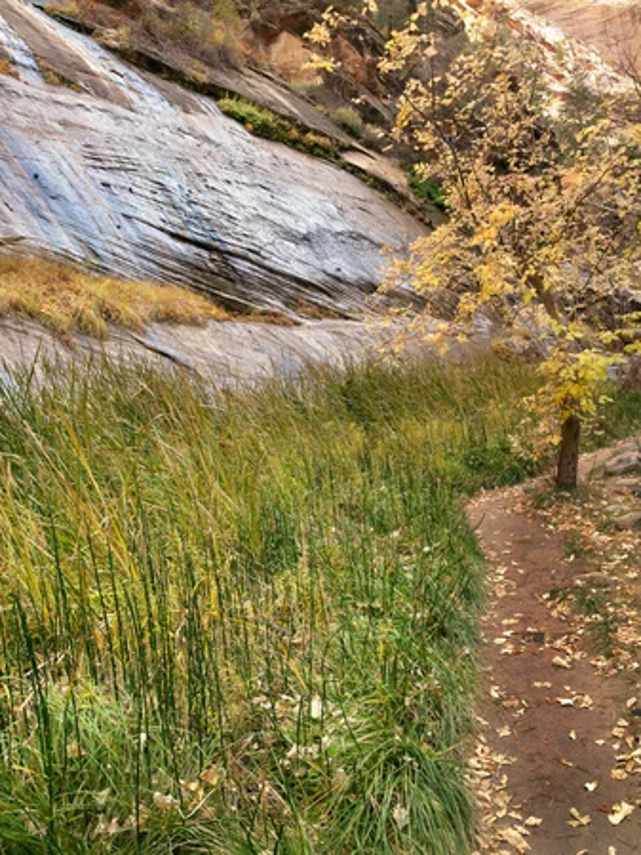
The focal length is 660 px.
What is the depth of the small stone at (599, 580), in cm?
455.5
